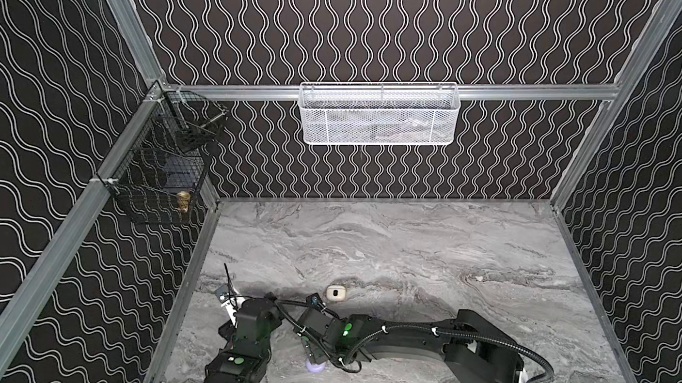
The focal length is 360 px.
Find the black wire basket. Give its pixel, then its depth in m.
(158, 168), 0.952 m
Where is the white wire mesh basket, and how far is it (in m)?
(408, 117), 0.967 m
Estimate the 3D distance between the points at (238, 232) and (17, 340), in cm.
64.4
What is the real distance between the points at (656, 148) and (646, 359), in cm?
49.9
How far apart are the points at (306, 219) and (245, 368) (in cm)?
64.3
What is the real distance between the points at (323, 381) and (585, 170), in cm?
98.9
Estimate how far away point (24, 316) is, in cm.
54.2
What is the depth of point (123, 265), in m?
0.813
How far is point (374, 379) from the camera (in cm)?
86.7
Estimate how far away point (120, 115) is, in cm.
81.3
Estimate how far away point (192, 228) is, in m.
1.140
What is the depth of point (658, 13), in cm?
80.5
